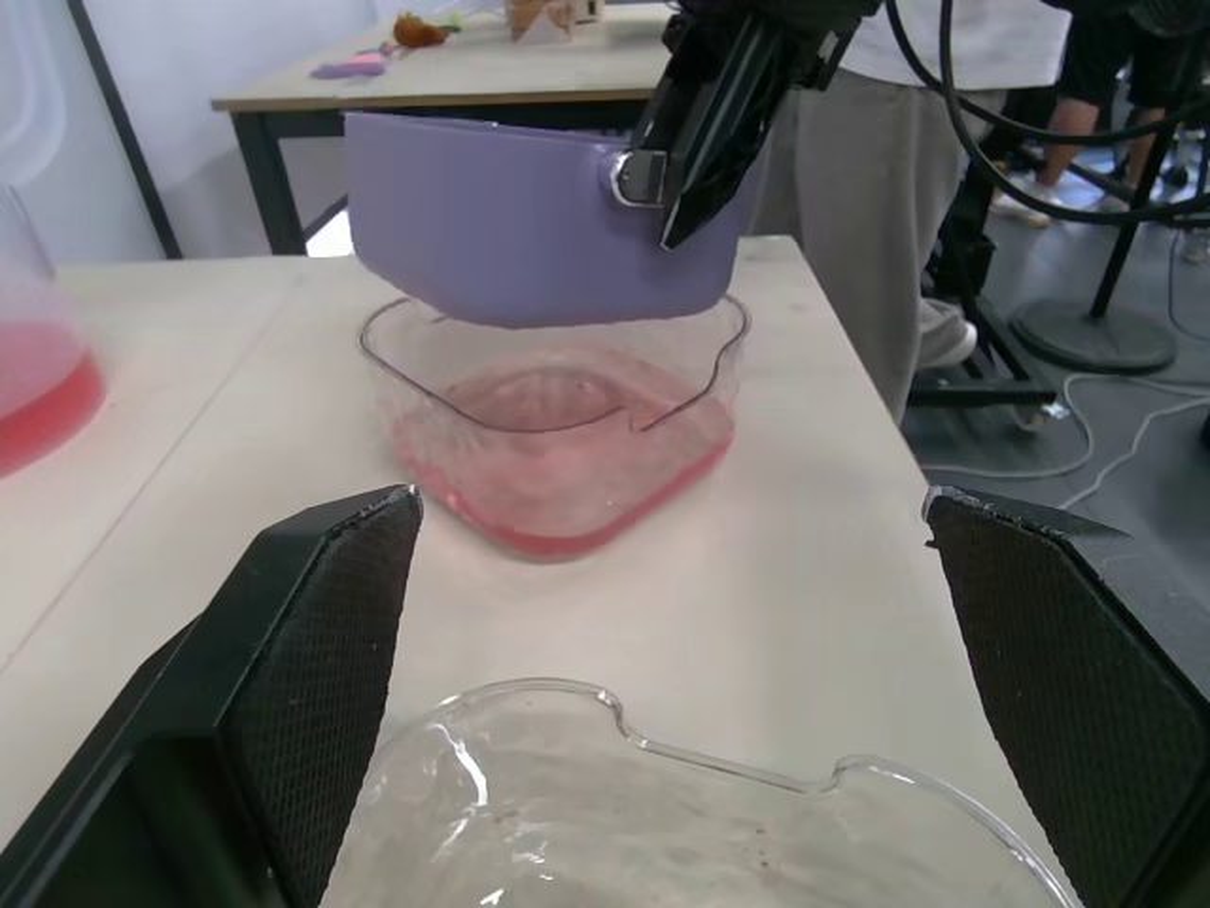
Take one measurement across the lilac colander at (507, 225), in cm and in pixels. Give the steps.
Physical size ≈ 15.7 cm
Edge pixels: (349, 210), (737, 248)
Apparent size = sqrt((737 - 349)^2 + (248 - 210)^2) = 390 px
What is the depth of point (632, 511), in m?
0.334
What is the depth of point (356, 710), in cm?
7.5
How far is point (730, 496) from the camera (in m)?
0.351
